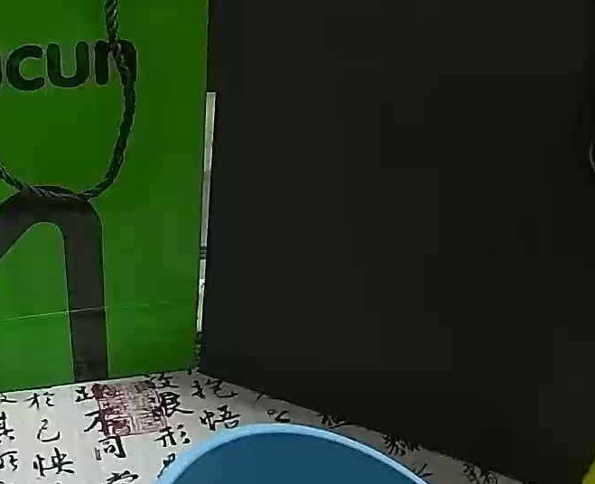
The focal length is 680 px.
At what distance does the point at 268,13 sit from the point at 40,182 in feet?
0.498

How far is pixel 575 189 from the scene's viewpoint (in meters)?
0.320

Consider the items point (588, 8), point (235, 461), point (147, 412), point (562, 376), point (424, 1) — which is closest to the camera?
point (235, 461)

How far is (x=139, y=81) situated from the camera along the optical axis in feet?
1.131

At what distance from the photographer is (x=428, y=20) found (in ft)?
1.039

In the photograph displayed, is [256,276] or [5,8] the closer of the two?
[5,8]

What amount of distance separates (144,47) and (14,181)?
3.83 inches

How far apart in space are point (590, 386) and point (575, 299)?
0.055 m

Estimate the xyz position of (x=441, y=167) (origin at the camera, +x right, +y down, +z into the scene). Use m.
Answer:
(0.075, -0.040, 0.342)

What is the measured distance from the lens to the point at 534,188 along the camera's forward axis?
328 mm

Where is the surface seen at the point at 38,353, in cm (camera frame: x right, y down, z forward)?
(-16.0, 6.7, 39.2)

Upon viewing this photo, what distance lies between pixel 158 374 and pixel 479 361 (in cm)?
20.7

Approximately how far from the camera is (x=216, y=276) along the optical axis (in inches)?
16.07

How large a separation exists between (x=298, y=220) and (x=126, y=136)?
10.4cm

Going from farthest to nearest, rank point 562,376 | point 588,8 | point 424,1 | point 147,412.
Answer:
point 147,412 → point 562,376 → point 424,1 → point 588,8

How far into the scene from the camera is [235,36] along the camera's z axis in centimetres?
34.8

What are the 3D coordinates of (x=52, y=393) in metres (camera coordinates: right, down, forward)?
(-0.154, 0.094, 0.399)

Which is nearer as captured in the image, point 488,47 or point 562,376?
point 488,47

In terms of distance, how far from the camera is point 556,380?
0.360 metres

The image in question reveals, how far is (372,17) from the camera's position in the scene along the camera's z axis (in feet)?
1.065

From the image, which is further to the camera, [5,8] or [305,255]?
[305,255]

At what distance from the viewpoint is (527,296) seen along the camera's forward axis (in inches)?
13.77

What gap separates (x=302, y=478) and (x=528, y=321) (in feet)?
0.630
